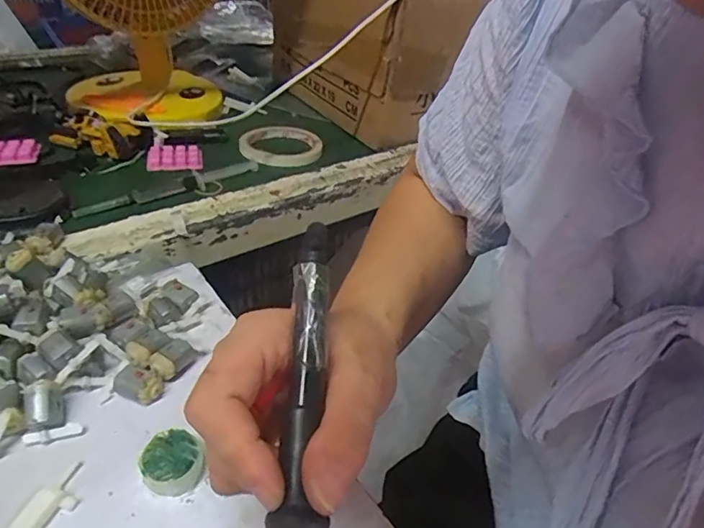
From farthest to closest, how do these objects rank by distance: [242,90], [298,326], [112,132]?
[242,90] → [112,132] → [298,326]

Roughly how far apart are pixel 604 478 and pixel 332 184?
0.41m

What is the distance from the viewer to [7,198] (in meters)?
0.48

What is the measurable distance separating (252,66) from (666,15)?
0.75 meters

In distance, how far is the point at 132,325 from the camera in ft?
1.22

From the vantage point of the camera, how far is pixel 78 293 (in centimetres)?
37.0

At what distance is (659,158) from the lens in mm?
190

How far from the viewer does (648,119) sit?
7.56 inches

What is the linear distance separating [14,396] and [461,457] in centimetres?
31.8

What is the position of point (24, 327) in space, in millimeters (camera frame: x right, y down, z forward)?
(-214, 42, 344)

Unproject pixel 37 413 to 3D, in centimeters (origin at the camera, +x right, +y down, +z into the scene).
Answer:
(-18.2, 8.7, 30.5)

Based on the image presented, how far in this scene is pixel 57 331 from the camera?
341 mm

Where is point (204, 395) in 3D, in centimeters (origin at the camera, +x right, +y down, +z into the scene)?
(-5.3, 4.7, 19.0)

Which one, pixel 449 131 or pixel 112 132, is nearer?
pixel 449 131

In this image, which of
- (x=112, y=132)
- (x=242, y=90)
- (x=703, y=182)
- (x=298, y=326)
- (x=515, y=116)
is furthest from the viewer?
(x=242, y=90)

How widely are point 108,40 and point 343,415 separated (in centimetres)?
86.8

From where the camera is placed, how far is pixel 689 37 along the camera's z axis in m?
0.19

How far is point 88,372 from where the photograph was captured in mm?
344

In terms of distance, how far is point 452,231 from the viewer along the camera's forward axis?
386 millimetres

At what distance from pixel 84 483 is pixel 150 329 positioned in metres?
0.11

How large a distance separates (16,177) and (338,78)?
1.256ft

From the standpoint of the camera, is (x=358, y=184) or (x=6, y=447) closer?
(x=6, y=447)

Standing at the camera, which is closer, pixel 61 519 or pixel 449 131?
pixel 61 519
